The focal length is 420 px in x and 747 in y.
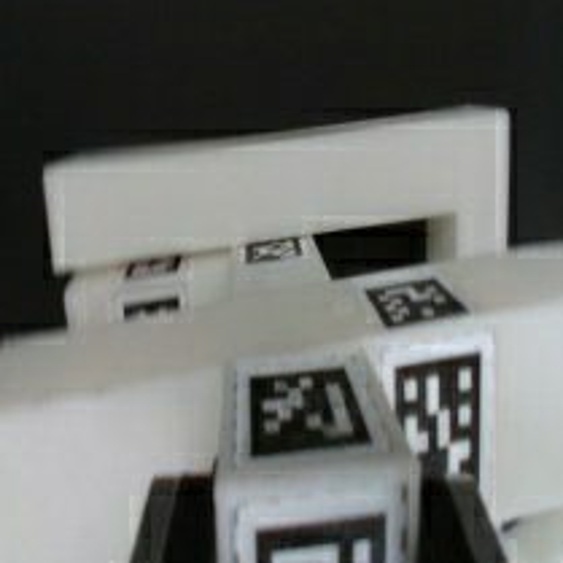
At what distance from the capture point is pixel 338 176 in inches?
6.14

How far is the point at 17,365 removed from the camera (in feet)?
0.363

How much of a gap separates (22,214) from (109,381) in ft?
0.362

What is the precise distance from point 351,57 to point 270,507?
0.141 m

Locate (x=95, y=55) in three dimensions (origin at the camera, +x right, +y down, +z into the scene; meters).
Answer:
(-0.076, -0.052, 0.174)

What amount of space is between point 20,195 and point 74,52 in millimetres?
41

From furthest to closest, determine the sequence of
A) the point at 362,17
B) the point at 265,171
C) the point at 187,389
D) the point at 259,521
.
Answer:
the point at 362,17
the point at 265,171
the point at 187,389
the point at 259,521

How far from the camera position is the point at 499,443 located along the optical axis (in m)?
0.104

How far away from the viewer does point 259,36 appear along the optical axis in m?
0.176

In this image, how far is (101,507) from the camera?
0.099 m

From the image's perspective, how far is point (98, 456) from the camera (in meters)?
0.098

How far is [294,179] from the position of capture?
155 millimetres

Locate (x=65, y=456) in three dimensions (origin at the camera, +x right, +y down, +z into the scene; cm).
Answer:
(-4.9, 2.2, 9.7)

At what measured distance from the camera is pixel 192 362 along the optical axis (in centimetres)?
10.1

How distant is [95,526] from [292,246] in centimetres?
8.5

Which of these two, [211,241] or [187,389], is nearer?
[187,389]

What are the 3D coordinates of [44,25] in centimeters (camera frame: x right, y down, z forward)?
(-9.5, -5.8, 17.1)

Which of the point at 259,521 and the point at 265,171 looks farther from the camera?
the point at 265,171

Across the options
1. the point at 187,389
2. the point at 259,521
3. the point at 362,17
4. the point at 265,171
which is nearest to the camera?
the point at 259,521

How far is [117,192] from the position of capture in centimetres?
15.2

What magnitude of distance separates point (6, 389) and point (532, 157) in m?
0.203

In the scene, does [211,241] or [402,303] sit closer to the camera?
[402,303]
